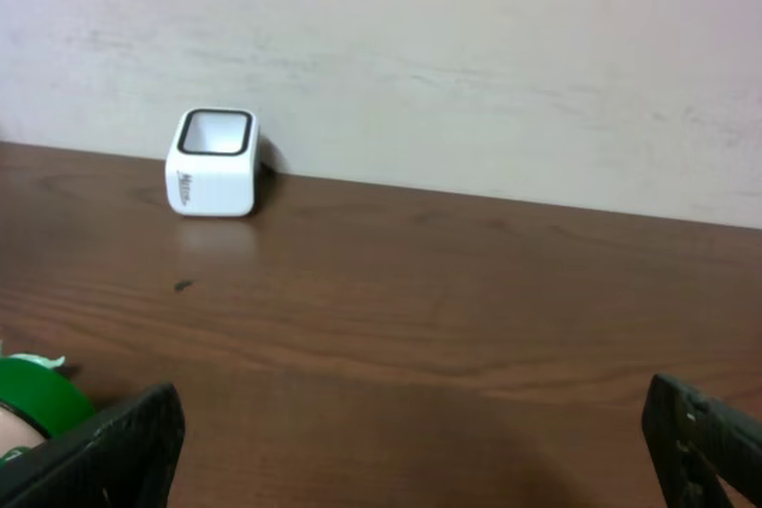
Input: Should an alarm that triggers when the green Knorr lid is right of the gripper in the camera view stay silent? Format: JSON
Output: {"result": "yes"}
Input: Trimming the image upward from its lower edge, which of the white barcode scanner or the green Knorr lid is the last to be trimmed off? Format: JSON
Output: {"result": "the white barcode scanner"}
Input: Moving straight from the camera at a steady speed, which of the white barcode scanner or the green Knorr lid would be reached sooner? Format: JSON
Output: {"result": "the green Knorr lid"}
